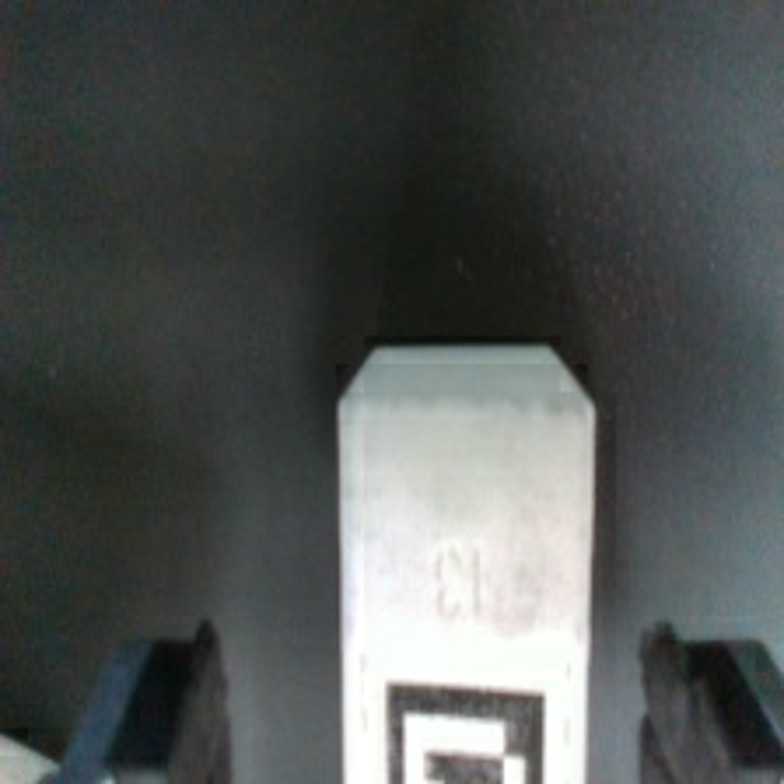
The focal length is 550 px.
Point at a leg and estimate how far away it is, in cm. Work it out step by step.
Position in the image: (463, 491)
Edges: (341, 563), (589, 563)
Apparent span = 589 − 341 = 248 px
Actual span ≈ 3.2 cm
Distance from the camera = focal length × actual span ÷ apparent span = 550 × 3.2 ÷ 248 = 7.1 cm
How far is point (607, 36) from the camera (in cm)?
9.1
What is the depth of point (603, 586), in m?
0.099
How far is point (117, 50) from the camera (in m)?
0.099
